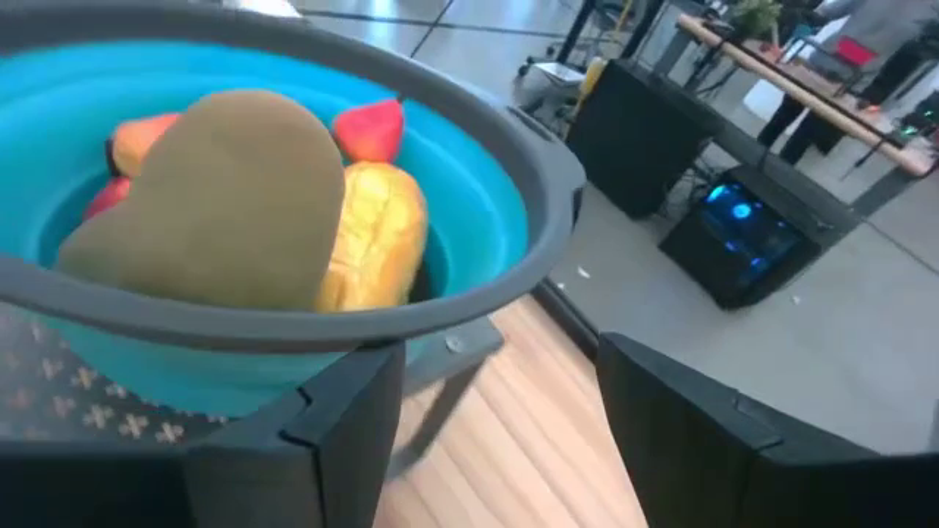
Please state the horizontal and vertical adjustment that aligns the gripper's axis with the fruit at (367, 125). Measure in mm. Number only. Use signs: + is left and down.
+54, -40
